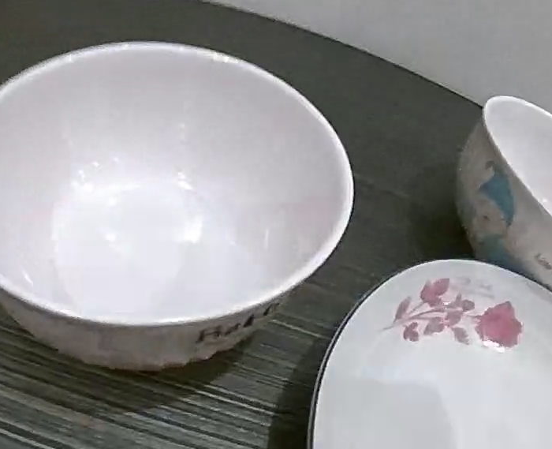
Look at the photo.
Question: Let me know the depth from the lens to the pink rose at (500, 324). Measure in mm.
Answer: 188 mm or so.

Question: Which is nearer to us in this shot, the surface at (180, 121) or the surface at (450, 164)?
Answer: Going with the surface at (180, 121).

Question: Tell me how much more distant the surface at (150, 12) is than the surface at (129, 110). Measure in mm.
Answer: I'd say 154 mm.

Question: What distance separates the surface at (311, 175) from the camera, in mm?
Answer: I'd estimate 154 mm.

